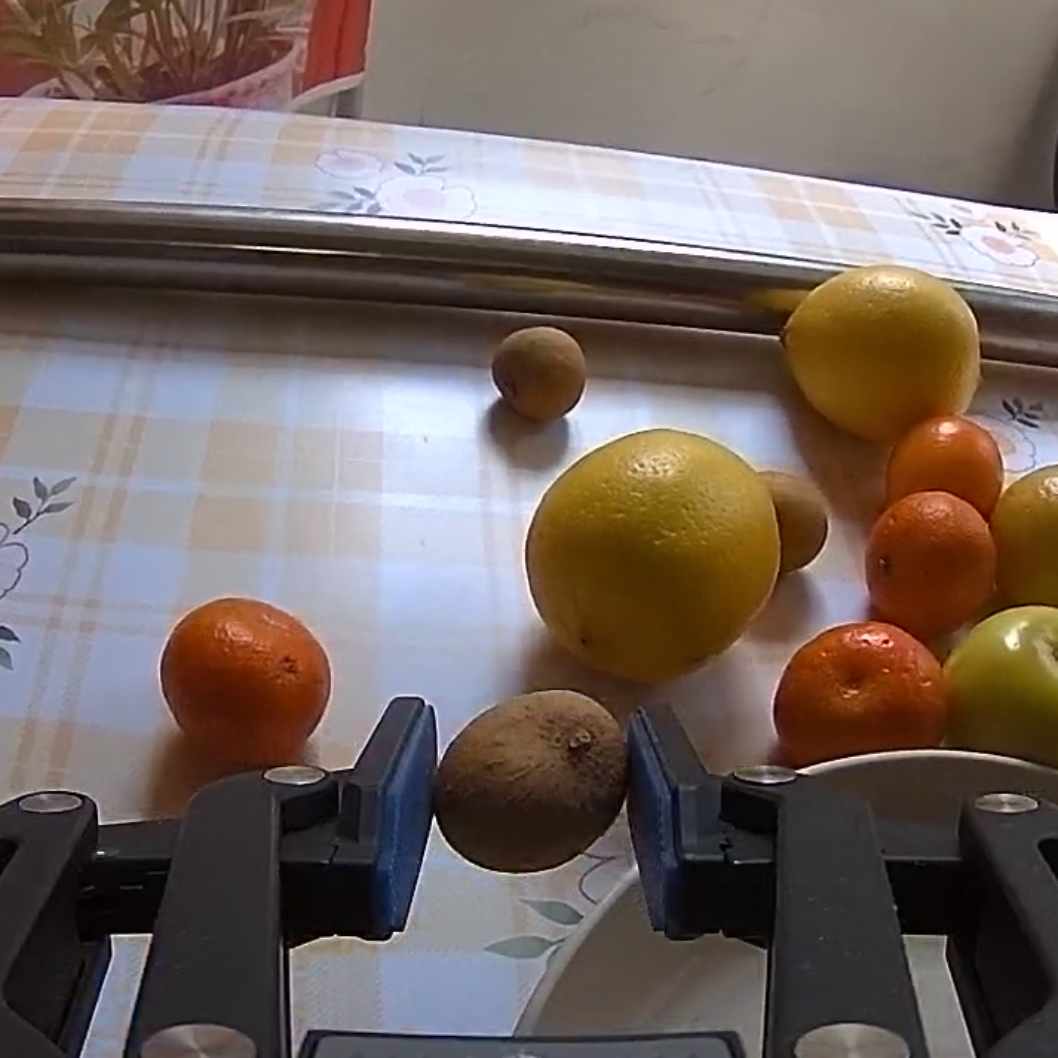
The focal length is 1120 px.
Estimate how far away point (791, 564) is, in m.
0.289
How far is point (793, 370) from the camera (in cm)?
34.8
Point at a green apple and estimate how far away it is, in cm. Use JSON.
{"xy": [1035, 675], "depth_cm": 23.0}
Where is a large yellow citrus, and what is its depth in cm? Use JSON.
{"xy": [656, 534], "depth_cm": 23.2}
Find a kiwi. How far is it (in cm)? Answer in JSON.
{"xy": [531, 782], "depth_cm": 13.5}
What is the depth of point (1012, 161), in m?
1.551
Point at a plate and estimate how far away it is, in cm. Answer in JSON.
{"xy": [615, 977], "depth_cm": 18.3}
